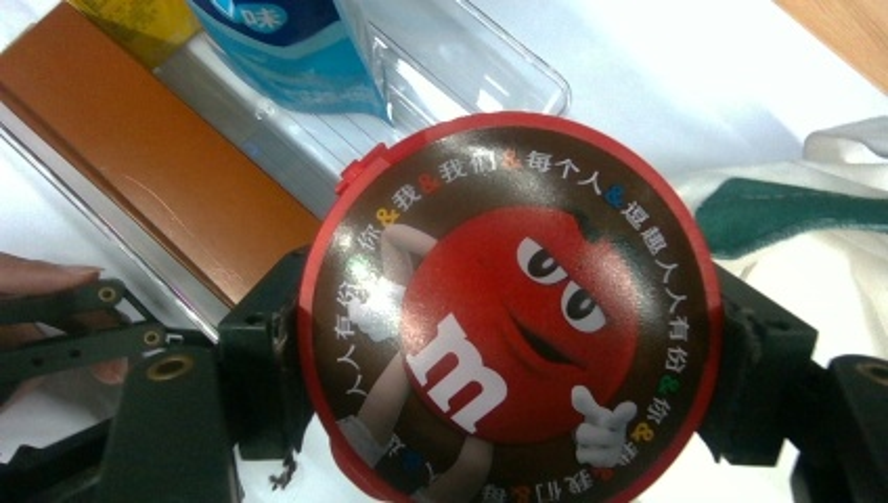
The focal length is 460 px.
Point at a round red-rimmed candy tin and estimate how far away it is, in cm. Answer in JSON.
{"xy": [509, 327], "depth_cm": 7.4}
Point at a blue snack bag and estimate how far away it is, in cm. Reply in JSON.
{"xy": [281, 38], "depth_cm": 15.6}
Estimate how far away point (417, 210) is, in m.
0.073
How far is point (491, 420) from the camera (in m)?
0.075
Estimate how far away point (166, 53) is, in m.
0.243
